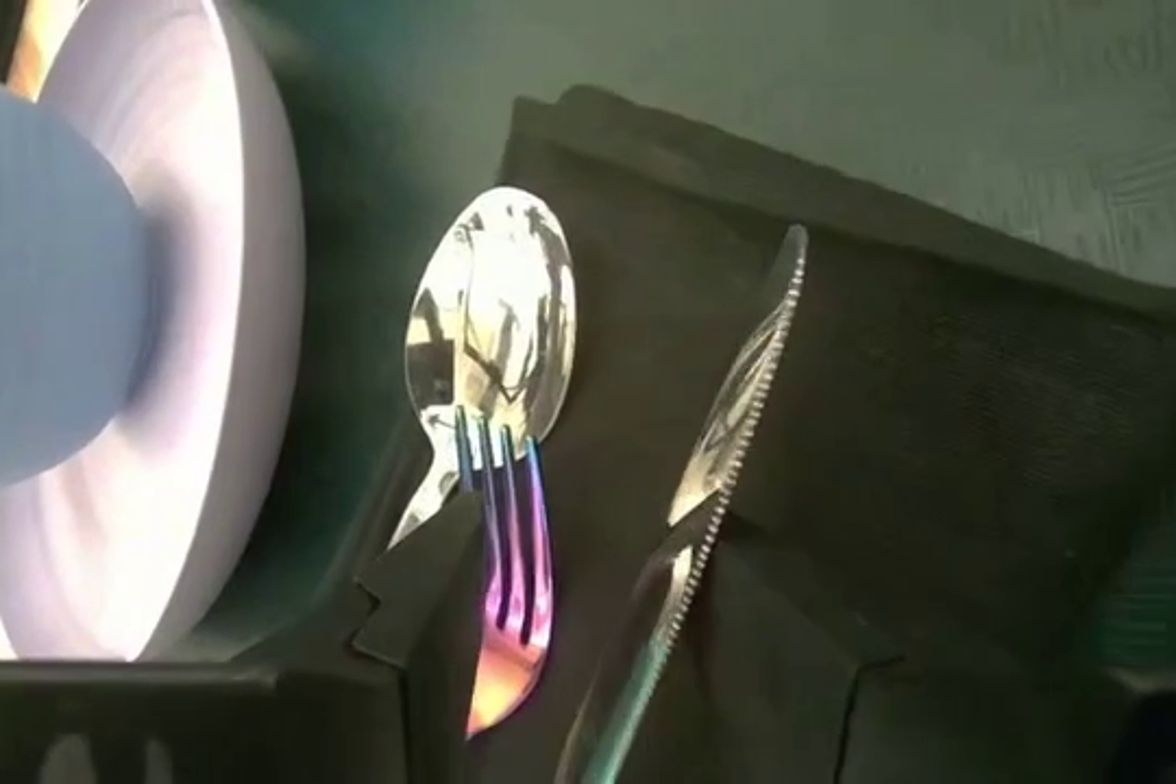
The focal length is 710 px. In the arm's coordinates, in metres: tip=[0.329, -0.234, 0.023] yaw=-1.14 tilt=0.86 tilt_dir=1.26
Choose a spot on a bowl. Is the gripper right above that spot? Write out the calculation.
Bowl: at (3, 336)
Spot straight below the gripper: (642, 516)
Error right in the image ≈ -0.168 m
Error up in the image ≈ 0.050 m
Image right, in the arm's axes = (cos(yaw), sin(yaw)) = (cos(-1.14), sin(-1.14)) = (0.418, -0.909)
Image up, in the arm's axes = (-sin(yaw), cos(yaw)) = (0.909, 0.418)
Move = error right × image right + error up × image up = -0.168 × (0.418, -0.909) + 0.050 × (0.909, 0.418) = (-0.025, 0.174) m
Goal = tip + move = (0.329, -0.234) + (-0.025, 0.174) = (0.304, -0.060) m
Length of the move = √((-0.025)² + 0.174²) = 0.176 m
Lined up (within 0.02 m)? 0.176 ≥ 0.02, so no
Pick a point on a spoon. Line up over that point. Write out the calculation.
Spoon: at (493, 319)
Spot straight below the gripper: (642, 516)
Error right in the image ≈ -0.028 m
Error up in the image ≈ 0.039 m
Image right, in the arm's axes = (cos(yaw), sin(yaw)) = (cos(-1.14), sin(-1.14)) = (0.418, -0.909)
Image up, in the arm's axes = (-sin(yaw), cos(yaw)) = (0.909, 0.418)
Move = error right × image right + error up × image up = -0.028 × (0.418, -0.909) + 0.039 × (0.909, 0.418) = (0.024, 0.042) m
Goal = tip + move = (0.329, -0.234) + (0.024, 0.042) = (0.353, -0.192) m
Length of the move = √(0.024² + 0.042²) = 0.048 m
Lined up to begin with (within 0.02 m)? 0.048 ≥ 0.02, so no
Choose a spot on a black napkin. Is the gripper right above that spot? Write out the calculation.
Black napkin: at (981, 434)
Spot straight below the gripper: (642, 516)
Error right in the image ≈ 0.051 m
Error up in the image ≈ 0.011 m
Image right, in the arm's axes = (cos(yaw), sin(yaw)) = (cos(-1.14), sin(-1.14)) = (0.418, -0.909)
Image up, in the arm's axes = (-sin(yaw), cos(yaw)) = (0.909, 0.418)
Move = error right × image right + error up × image up = 0.051 × (0.418, -0.909) + 0.011 × (0.909, 0.418) = (0.031, -0.042) m
Goal = tip + move = (0.329, -0.234) + (0.031, -0.042) = (0.360, -0.276) m
Length of the move = √(0.031² + (-0.042)²) = 0.052 m
Lined up (within 0.02 m)? 0.052 ≥ 0.02, so no
